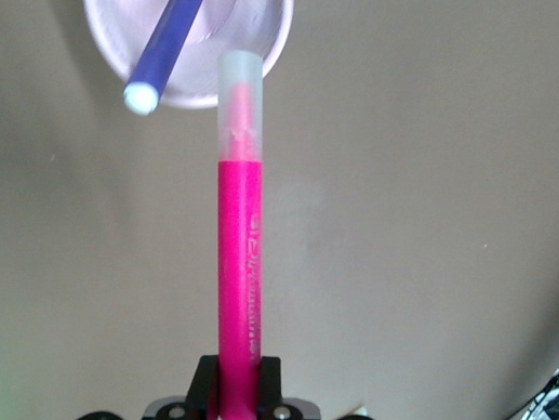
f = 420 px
Point to the magenta-pink pen, then give the depth in m. It may not be in the frame, in which case answer 'absent'. (242, 294), 0.14m
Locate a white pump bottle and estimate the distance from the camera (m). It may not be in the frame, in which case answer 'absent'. absent
